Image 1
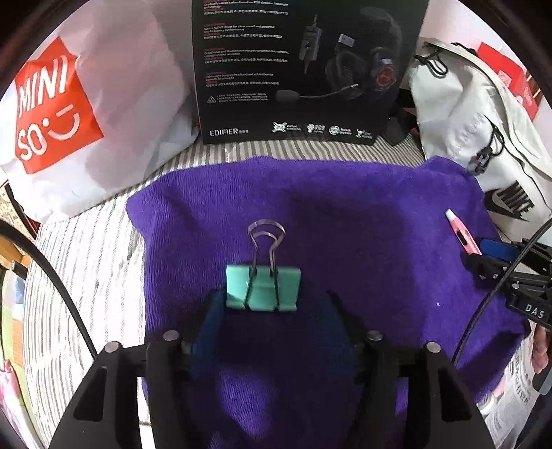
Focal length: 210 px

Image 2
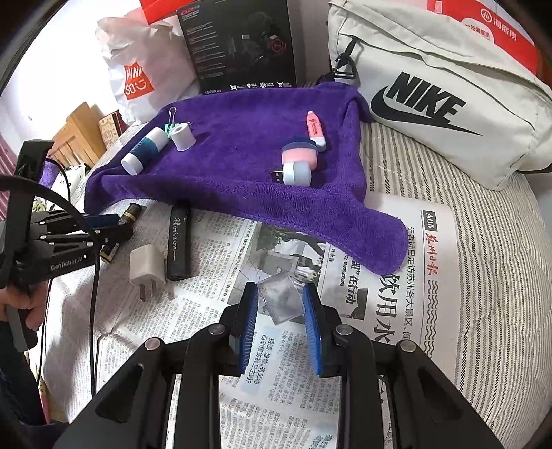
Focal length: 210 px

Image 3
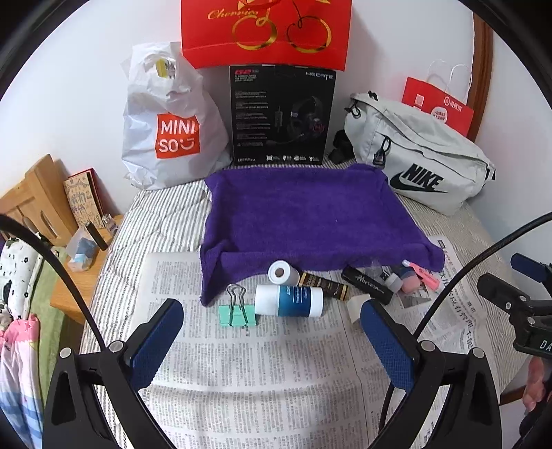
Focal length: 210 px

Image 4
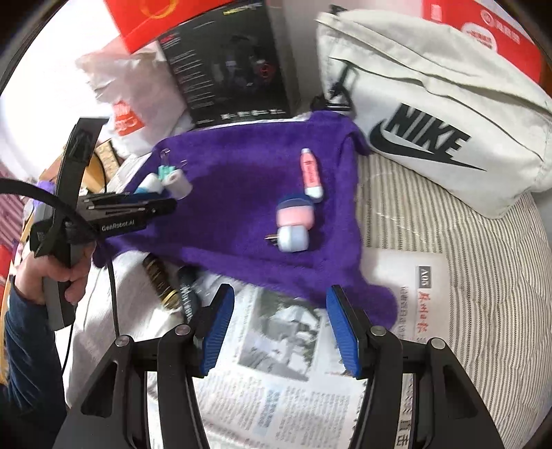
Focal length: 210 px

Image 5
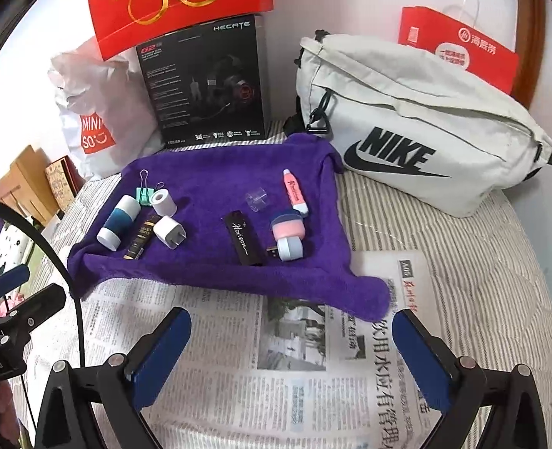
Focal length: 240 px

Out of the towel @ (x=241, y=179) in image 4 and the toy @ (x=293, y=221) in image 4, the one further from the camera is the towel.
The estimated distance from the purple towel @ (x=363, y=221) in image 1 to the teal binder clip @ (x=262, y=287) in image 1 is 0.099 meters.
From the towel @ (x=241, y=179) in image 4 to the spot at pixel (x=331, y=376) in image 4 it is 0.239 meters.
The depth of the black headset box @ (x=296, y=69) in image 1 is 0.142 meters.
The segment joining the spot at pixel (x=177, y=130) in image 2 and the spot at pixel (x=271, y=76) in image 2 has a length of 0.204 meters.
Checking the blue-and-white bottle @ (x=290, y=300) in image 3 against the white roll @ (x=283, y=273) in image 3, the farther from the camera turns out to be the white roll.
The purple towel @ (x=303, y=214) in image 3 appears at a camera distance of 0.354 meters.
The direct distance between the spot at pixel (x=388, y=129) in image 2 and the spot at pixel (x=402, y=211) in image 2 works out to 0.155 meters.
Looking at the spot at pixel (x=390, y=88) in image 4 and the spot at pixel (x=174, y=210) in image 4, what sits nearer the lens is the spot at pixel (x=390, y=88) in image 4.
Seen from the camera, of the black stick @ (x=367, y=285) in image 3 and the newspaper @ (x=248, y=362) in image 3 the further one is the black stick.
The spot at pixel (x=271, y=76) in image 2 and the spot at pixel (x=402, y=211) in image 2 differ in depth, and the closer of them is the spot at pixel (x=402, y=211) in image 2.
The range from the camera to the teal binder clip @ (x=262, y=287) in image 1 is 0.115 meters.
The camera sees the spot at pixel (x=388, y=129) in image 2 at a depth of 0.240 meters.
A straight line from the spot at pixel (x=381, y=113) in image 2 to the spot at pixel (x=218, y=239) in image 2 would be 0.251 meters long.
